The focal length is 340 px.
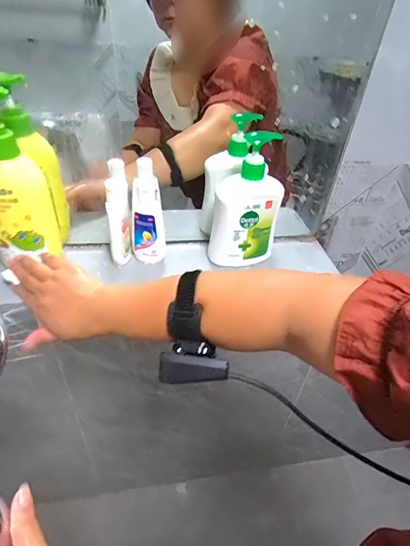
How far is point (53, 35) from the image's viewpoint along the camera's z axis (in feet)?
4.642

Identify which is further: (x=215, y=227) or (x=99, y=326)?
(x=215, y=227)

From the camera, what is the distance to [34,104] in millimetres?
1601

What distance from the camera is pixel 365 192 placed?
0.583 meters

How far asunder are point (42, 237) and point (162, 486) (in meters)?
1.045

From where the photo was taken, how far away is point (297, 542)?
1173 millimetres

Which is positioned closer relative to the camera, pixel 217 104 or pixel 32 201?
pixel 32 201

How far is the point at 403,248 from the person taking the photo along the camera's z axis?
0.671 meters

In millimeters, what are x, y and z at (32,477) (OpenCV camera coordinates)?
(-493, 583, 977)

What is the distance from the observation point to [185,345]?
34.9 centimetres

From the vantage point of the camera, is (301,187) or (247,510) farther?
(247,510)

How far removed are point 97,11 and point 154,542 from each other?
1.913 meters

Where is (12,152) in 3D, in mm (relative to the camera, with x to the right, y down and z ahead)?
(-215, -135, 384)

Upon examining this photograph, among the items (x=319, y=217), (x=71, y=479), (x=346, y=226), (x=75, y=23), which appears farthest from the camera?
(x=75, y=23)

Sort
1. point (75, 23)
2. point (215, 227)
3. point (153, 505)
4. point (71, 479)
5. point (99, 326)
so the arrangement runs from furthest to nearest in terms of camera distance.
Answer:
point (75, 23)
point (153, 505)
point (71, 479)
point (215, 227)
point (99, 326)

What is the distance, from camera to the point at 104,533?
3.479 feet

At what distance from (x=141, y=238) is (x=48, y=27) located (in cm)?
143.6

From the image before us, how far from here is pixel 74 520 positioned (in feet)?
3.355

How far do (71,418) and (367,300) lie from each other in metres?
0.858

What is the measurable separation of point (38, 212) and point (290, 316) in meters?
0.327

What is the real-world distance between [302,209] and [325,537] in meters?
1.187

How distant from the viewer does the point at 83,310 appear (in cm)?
38.2

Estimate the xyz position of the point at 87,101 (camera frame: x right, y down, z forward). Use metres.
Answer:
(-0.537, -0.784, 1.563)
